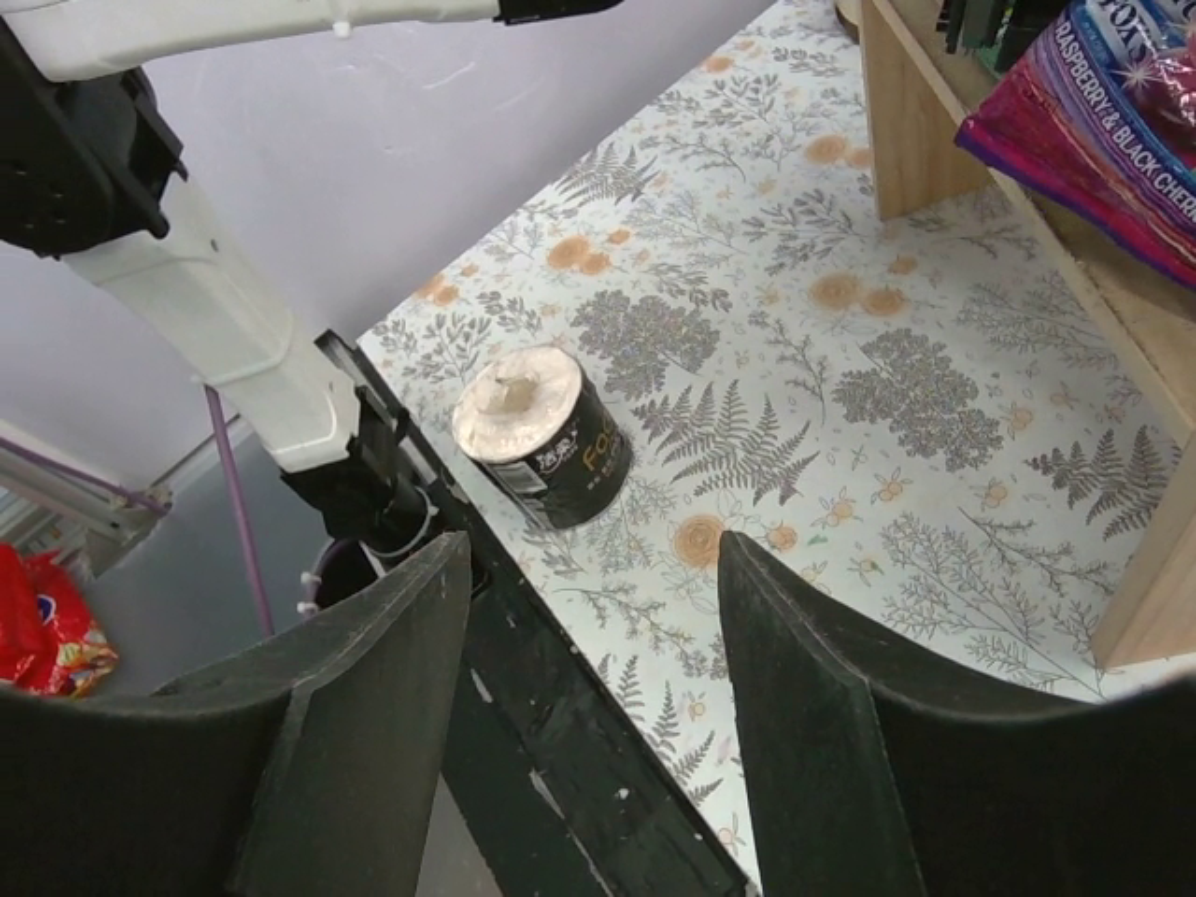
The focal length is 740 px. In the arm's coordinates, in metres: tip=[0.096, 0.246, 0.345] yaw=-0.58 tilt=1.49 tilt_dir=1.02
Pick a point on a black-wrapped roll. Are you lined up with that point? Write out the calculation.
Black-wrapped roll: pixel (533, 425)
Going straight down, the gripper lands at: (822, 812)
Offset right in the image ~ -0.136 m
Offset up in the image ~ 0.229 m
Image right, in the arm's axes = (cos(yaw), sin(yaw)) = (cos(-0.58), sin(-0.58)) = (0.836, -0.548)
Image up, in the arm's axes = (-sin(yaw), cos(yaw)) = (0.548, 0.836)
Move = offset right * image right + offset up * image up = -0.136 * (0.836, -0.548) + 0.229 * (0.548, 0.836) = (0.012, 0.266) m
New position = tip + move = (0.096, 0.246) + (0.012, 0.266) = (0.108, 0.512) m
Distance to move = sqrt(0.012**2 + 0.266**2) = 0.266 m
Lined up (within 0.02 m)? 0.266 >= 0.02, so no
